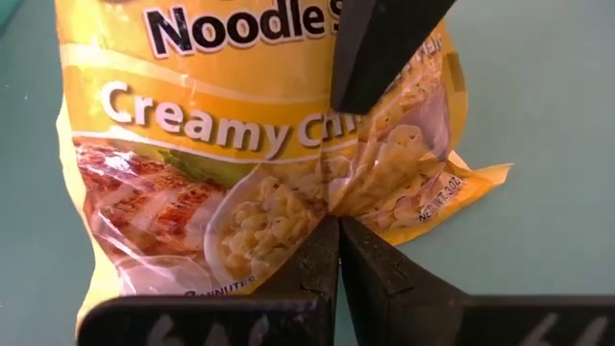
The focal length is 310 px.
Where along the depth axis is point <93, 194>, counting from the camera? Measure in inches. A rough figure will do.
Somewhere near 3 inches.
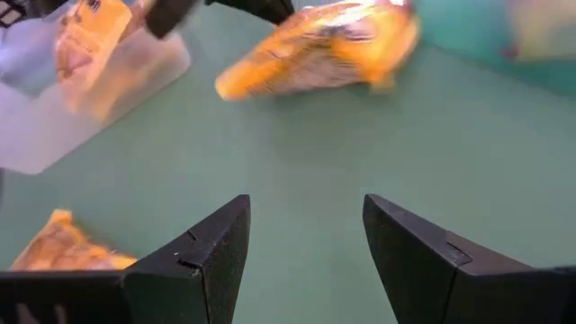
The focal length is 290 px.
Where along the depth axis is point <72, 15>, counting from the camera? Measure in inches. A rough figure will do.
Somewhere near 11 inches.
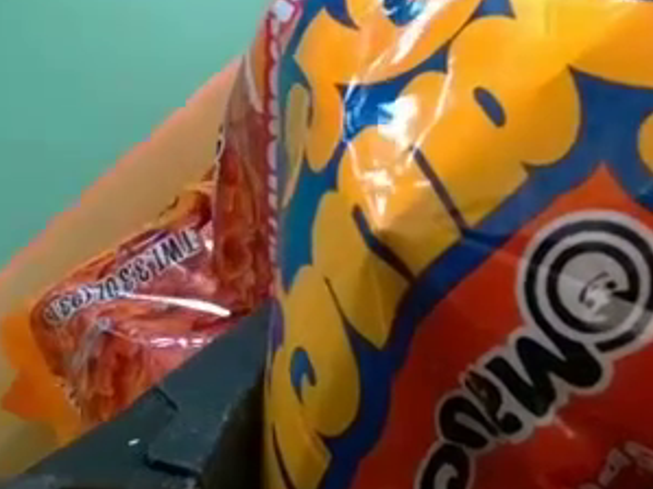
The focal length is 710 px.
Where along the depth axis is point <551, 225>, counting from the camera? Measure in inches. A rough figure will do.
Somewhere near 2 inches.
